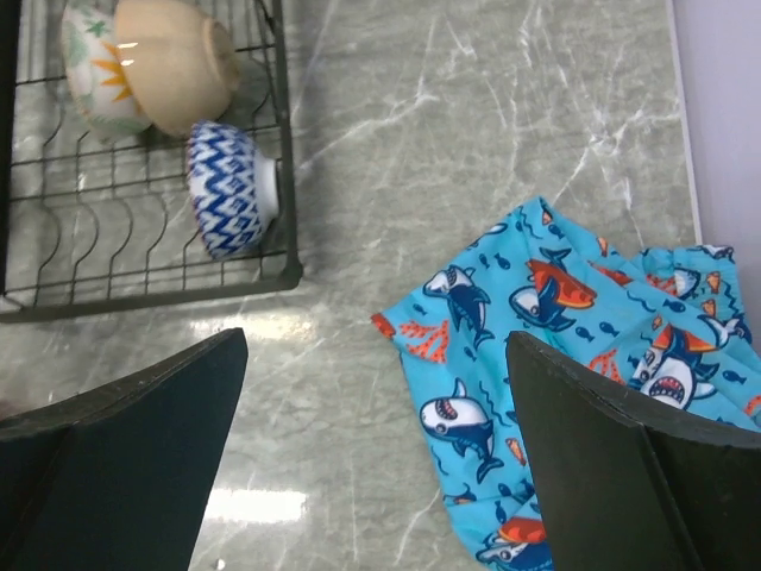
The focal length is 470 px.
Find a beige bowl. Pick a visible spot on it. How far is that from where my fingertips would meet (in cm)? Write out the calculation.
Where the fingertips would meet: at (372, 341), depth ≈ 14.9 cm
Beige bowl: at (178, 60), depth ≈ 37.2 cm
Ahead = object depth − fingertip depth = 37.2 − 14.9 = 22.3 cm
Right of the fingertips ≈ -16.4 cm
Down from the fingertips ≈ -19.8 cm
Total distance = √(ahead² + right² + down²) = √(22.3² + (-16.4)² + (-19.8)²) = 34.0 cm
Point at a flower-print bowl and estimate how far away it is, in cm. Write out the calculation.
Location: (107, 104)
Edges: (68, 81), (118, 63)
Span in pixels = √((118 − 68)² + (81 − 63)²) = 53 px
Actual span ≈ 4.1 cm
Depth = focal length × actual span / span in pixels = 470 × 4.1 / 53 = 36.4 cm
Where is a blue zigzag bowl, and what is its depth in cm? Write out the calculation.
Location: (231, 177)
Edges: (228, 125), (237, 252)
Span in pixels = √((237 − 228)² + (252 − 125)²) = 127 px
Actual span ≈ 9.9 cm
Depth = focal length × actual span / span in pixels = 470 × 9.9 / 127 = 36.6 cm
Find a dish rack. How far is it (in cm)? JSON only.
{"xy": [101, 237], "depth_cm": 44.8}
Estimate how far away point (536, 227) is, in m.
0.40
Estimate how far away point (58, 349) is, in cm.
43.9
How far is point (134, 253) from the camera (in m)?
0.45
